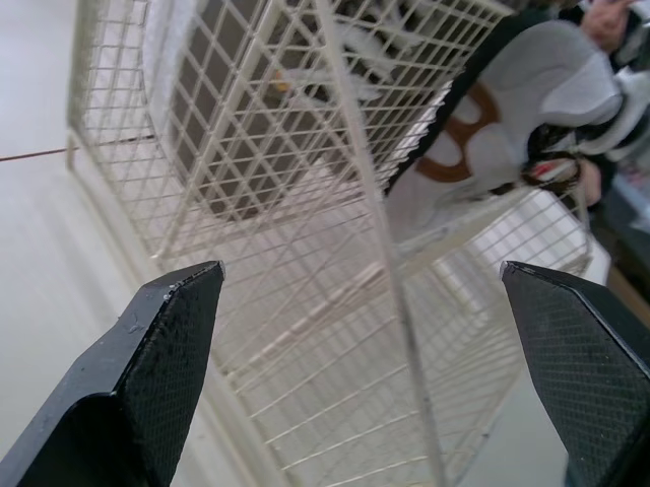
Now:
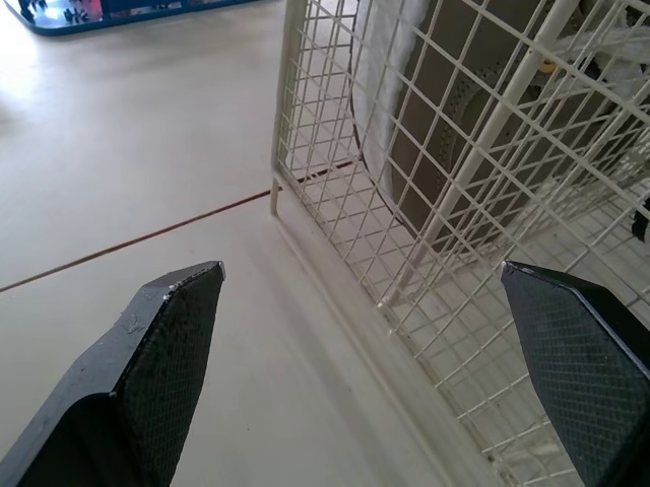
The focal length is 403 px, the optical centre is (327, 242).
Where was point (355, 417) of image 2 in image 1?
hidden
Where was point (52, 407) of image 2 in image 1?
on the gripper
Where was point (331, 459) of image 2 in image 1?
hidden
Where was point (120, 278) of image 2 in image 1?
out of view
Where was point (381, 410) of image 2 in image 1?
hidden
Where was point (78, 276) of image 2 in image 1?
out of view
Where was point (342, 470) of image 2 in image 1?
hidden
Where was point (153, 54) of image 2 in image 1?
out of view
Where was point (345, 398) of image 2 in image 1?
hidden
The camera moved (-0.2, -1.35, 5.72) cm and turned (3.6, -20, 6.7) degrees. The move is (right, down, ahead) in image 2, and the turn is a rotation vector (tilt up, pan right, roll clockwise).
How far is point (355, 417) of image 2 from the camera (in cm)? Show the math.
In image 1: hidden, so can't triangulate
Estimated depth: about 17.2 cm
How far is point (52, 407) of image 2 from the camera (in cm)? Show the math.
In image 1: it moves with the camera, so can't triangulate
Estimated depth: about 5.5 cm
